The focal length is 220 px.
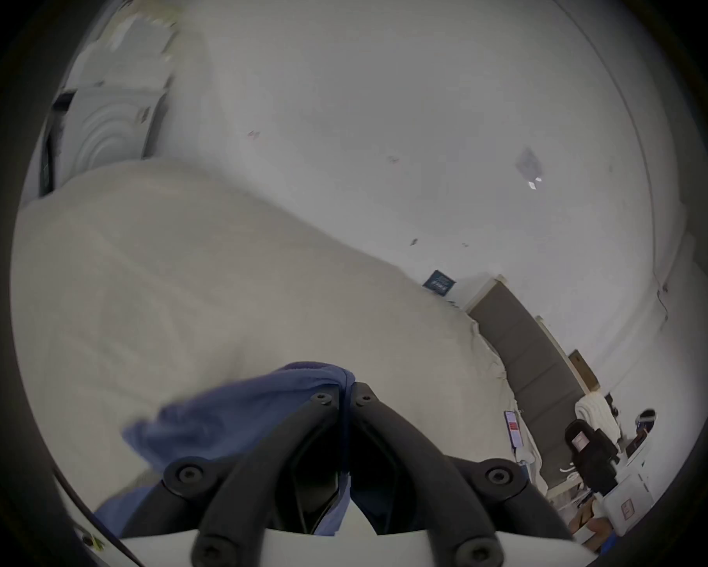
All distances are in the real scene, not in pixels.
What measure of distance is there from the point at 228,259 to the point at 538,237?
1.680 meters

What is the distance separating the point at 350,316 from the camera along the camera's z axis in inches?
24.41

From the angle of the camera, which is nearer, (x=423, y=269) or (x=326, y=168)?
(x=326, y=168)

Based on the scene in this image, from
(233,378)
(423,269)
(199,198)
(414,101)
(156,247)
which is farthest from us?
(423,269)

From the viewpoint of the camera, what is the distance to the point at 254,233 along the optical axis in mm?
666

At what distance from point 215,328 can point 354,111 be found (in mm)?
991

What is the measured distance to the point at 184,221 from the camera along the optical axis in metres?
0.498

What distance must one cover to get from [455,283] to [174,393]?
1.396 metres

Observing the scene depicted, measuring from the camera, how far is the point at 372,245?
3.753ft

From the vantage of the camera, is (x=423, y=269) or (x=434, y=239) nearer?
(x=434, y=239)

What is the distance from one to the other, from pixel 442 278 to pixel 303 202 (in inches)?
35.11

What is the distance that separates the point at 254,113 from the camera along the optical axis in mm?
759

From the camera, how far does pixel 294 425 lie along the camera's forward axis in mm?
68

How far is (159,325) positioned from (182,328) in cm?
4.6

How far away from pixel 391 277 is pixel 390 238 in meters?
0.219

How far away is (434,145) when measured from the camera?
87.4cm

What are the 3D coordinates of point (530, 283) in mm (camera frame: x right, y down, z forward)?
(1307, -5, 1307)

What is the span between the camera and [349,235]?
111.0 cm

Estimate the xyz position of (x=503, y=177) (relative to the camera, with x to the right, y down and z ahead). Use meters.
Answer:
(0.813, -0.574, 0.938)

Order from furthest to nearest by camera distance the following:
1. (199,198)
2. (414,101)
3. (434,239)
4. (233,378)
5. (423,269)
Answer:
(423,269) → (434,239) → (414,101) → (199,198) → (233,378)

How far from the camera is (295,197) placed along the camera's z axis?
0.993 m

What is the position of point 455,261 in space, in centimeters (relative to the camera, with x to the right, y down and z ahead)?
(59.1, -13.3, 120.8)

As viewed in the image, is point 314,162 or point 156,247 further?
point 314,162
